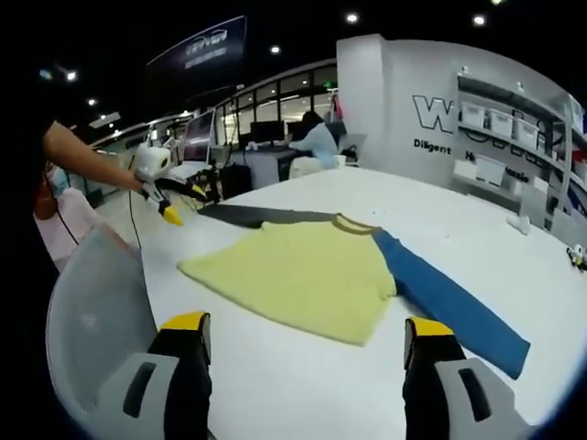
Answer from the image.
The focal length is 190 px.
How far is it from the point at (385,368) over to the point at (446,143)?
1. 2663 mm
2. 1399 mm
1
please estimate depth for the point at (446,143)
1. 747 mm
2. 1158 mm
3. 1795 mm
3
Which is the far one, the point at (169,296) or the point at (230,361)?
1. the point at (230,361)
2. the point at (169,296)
2
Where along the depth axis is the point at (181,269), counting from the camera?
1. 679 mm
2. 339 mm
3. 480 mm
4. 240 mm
2
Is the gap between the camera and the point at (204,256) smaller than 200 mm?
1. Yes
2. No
2
